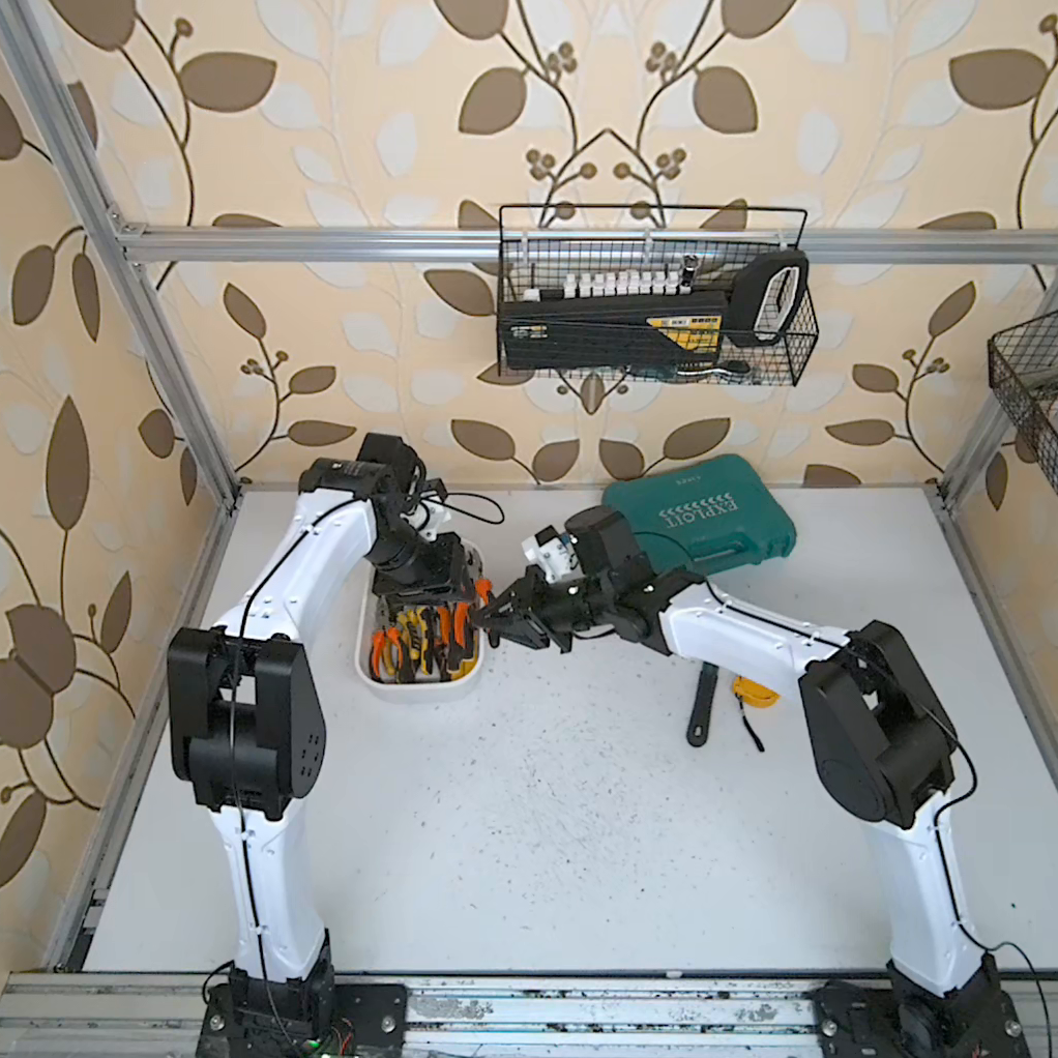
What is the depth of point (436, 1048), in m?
0.748
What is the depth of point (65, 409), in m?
0.876
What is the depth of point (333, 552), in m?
0.619
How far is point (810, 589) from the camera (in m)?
1.105
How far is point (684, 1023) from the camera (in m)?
0.764
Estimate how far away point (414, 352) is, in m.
1.062
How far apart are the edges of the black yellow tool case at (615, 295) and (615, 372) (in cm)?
8.5
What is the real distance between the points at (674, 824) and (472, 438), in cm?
64.1
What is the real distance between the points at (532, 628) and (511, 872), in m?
0.277
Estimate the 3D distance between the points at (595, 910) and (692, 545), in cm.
51.3
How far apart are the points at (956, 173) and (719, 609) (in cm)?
61.7
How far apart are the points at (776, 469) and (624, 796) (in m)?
0.602
